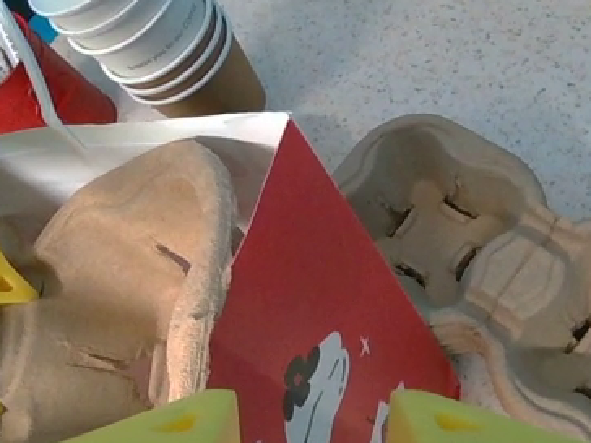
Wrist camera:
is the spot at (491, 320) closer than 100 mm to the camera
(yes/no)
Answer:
No.
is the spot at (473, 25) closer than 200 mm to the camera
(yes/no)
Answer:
No.
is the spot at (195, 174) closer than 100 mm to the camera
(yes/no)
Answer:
No.
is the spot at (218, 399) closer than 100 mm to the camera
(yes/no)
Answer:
Yes.
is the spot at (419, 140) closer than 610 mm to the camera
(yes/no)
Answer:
Yes.
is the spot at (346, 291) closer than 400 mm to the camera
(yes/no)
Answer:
Yes.
